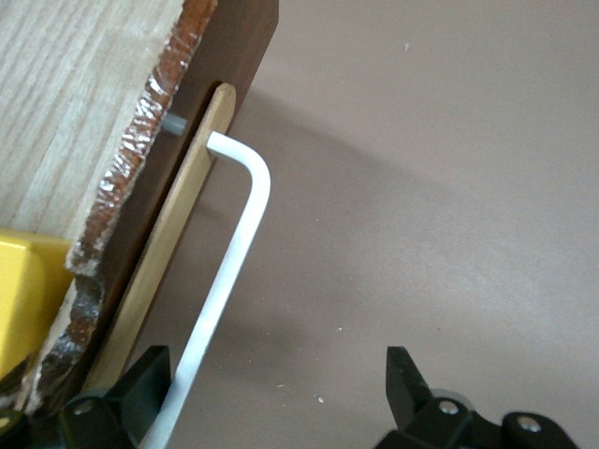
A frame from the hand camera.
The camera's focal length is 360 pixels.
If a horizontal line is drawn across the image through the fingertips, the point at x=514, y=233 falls above it.
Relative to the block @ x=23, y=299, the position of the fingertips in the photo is lower.
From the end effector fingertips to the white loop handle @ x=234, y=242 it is 6.7 cm.
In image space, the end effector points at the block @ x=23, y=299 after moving up.
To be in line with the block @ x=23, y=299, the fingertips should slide 8.2 cm to the left.
